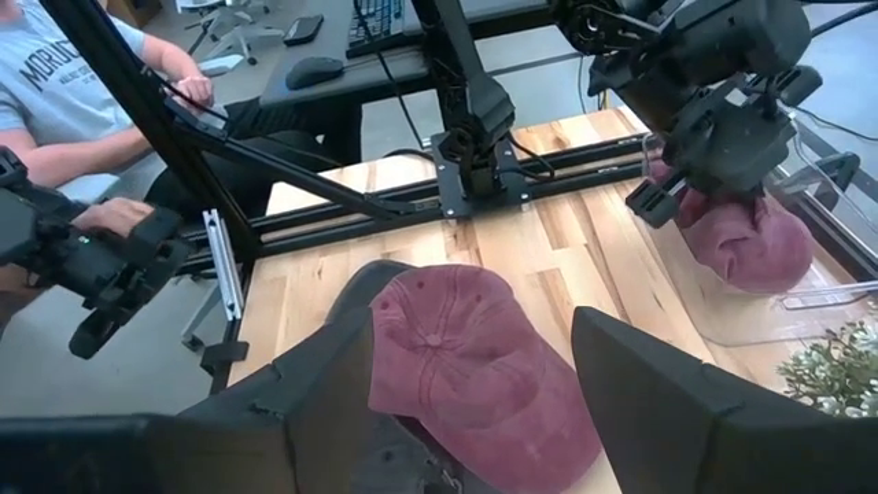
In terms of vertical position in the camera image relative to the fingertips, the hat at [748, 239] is further up.
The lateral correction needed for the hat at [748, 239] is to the right.
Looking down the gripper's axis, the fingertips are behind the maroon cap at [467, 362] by 267 mm.
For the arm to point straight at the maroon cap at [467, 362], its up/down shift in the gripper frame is 197 mm down.
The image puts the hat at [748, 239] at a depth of 378 mm.
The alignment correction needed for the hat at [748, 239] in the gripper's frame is 257 mm right and 69 mm down.
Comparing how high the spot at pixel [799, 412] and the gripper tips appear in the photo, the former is lower.
